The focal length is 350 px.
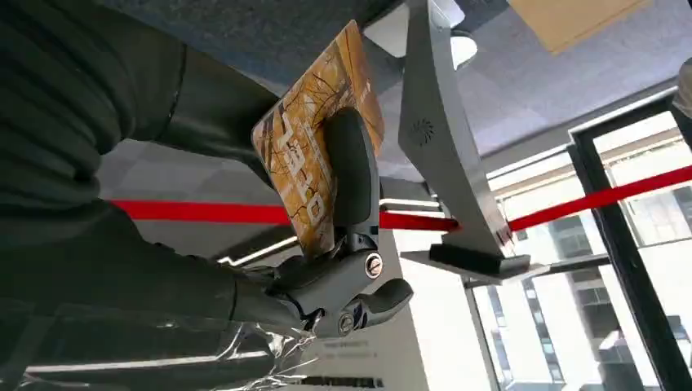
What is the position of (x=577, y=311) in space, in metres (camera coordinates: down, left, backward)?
(0.992, -2.009, -3.047)

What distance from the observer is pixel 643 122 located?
9.460ft

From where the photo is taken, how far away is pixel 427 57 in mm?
1246

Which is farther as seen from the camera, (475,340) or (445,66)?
(475,340)

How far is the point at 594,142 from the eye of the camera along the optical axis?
3146mm

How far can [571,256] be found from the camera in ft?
10.40

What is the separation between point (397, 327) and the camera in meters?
3.01

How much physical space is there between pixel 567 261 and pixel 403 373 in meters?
1.78

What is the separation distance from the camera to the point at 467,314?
3.62 meters

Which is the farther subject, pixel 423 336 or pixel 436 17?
pixel 423 336

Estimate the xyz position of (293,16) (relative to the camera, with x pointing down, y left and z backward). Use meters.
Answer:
(-0.667, 0.196, -1.287)

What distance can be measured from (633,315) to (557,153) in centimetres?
147.4

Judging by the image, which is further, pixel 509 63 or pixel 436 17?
pixel 509 63

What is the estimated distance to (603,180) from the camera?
303.2 centimetres

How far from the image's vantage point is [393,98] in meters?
2.00

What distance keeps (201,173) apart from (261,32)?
1.38 meters

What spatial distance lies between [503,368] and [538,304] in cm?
73.0

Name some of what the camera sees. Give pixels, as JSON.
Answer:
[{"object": "card", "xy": [314, 160]}]
